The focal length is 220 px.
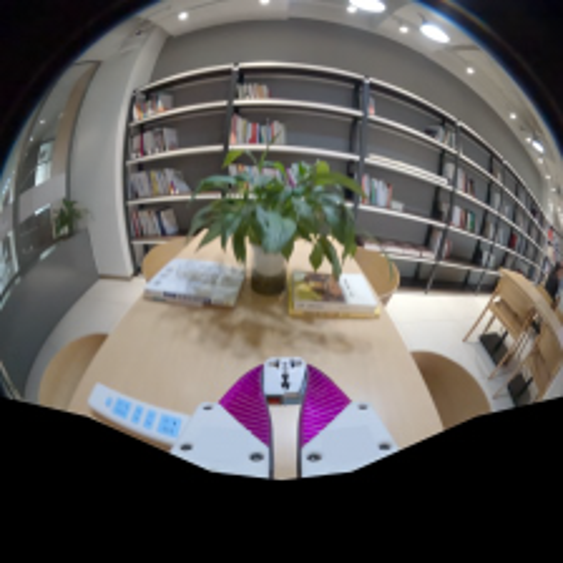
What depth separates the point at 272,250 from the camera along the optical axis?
34.3cm

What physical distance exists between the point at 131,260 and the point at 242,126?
1756 millimetres

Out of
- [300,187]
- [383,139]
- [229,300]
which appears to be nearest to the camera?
[300,187]

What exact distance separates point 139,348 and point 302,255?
0.627 m

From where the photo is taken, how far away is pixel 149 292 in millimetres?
497

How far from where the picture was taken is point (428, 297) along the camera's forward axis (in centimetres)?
203.5

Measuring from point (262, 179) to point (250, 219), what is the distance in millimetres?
80

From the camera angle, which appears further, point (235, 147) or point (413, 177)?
point (413, 177)

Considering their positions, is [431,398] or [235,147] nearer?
[431,398]

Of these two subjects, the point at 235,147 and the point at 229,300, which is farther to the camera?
the point at 235,147

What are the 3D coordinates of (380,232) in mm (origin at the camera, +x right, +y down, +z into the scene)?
(1029, -503, 2097)

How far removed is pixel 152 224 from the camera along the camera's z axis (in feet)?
6.260

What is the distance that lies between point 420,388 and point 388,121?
1865 mm

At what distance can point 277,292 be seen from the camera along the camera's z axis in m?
0.569

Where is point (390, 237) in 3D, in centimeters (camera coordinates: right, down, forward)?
(116.2, -46.2, 211.9)

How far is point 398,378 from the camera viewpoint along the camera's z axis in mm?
345

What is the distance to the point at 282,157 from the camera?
1730 millimetres

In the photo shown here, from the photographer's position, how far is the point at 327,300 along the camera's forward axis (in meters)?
0.495

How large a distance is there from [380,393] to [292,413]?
15.9cm

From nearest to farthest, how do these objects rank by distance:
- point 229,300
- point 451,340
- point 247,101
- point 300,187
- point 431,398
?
point 431,398
point 300,187
point 229,300
point 247,101
point 451,340

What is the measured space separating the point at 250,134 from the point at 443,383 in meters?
1.953

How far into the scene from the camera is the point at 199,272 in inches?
22.81

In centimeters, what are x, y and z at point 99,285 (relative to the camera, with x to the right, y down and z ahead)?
(-210.8, 5.2, 186.3)
